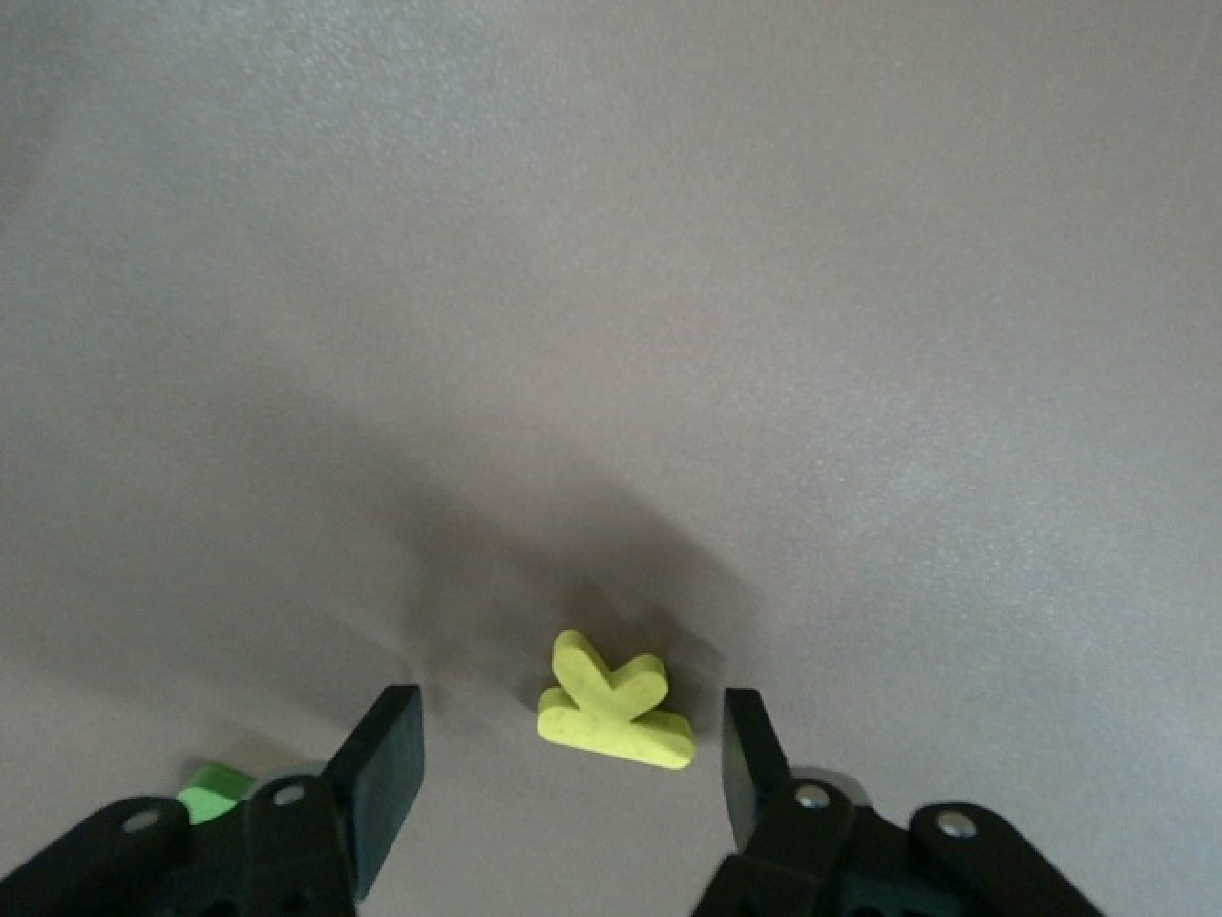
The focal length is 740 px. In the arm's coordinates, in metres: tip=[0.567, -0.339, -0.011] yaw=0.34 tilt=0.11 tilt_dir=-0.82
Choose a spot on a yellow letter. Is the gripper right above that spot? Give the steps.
Yellow letter: pixel (611, 702)
Spot straight below the gripper: (570, 746)
Gap right in the picture ≈ 0.009 m
Gap up in the picture ≈ 0.017 m
Picture right, in the arm's axes = (cos(yaw), sin(yaw)) = (cos(0.34), sin(0.34)) = (0.943, 0.333)
Picture up, in the arm's axes = (-sin(yaw), cos(yaw)) = (-0.333, 0.943)
Move = gap right × picture right + gap up × picture up = 0.009 × (0.943, 0.333) + 0.017 × (-0.333, 0.943) = (0.003, 0.019) m
New position = tip + move = (0.567, -0.339) + (0.003, 0.019) = (0.570, -0.320) m
Length of the move = √(0.003² + 0.019²) = 0.019 m
Lined up (within 0.02 m)? 0.019 < 0.02, so yes
